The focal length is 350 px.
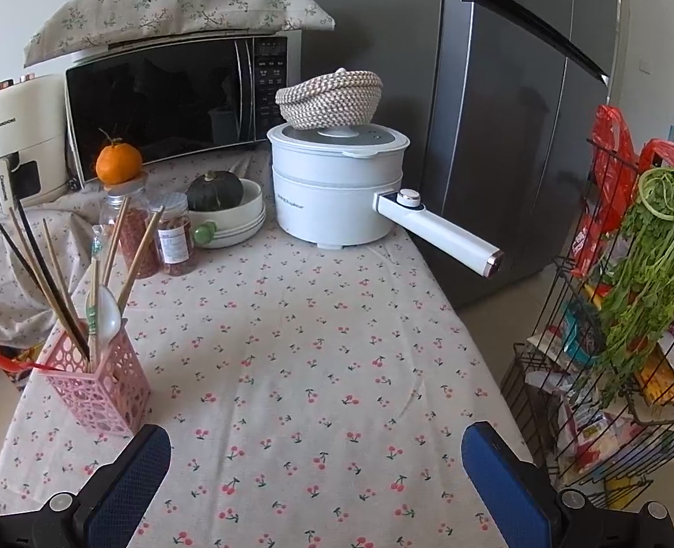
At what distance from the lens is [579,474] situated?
12.09 inches

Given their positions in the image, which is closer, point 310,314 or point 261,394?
point 261,394

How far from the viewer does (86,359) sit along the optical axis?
267 mm

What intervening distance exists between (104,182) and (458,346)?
603 millimetres

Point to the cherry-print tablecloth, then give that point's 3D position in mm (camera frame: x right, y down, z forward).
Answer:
[315,381], at (-22, 114, 364)

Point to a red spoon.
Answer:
[8,363]

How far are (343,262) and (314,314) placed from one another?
5.26 inches

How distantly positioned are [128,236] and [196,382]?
251mm

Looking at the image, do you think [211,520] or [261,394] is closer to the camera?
[211,520]

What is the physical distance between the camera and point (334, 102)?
48.5 centimetres

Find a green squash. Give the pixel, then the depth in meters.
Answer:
(224, 199), 0.546 meters

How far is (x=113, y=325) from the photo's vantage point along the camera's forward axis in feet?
0.827

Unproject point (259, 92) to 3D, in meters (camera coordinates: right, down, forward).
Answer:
(-0.151, -0.381, 0.645)

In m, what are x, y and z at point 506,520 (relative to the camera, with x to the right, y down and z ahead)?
(0.046, 0.061, 0.067)

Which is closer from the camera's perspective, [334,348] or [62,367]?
[62,367]

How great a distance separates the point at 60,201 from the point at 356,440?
2.343 feet

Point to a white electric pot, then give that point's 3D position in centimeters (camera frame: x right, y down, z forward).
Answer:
(338,187), at (0.3, -12.9, 51.1)

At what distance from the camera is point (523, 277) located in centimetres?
112.6

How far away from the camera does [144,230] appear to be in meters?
0.459

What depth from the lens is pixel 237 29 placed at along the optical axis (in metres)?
0.548

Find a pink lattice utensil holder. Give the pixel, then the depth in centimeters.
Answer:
(98,387), 23.5 centimeters

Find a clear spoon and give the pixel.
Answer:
(105,312)

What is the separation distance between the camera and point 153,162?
613mm
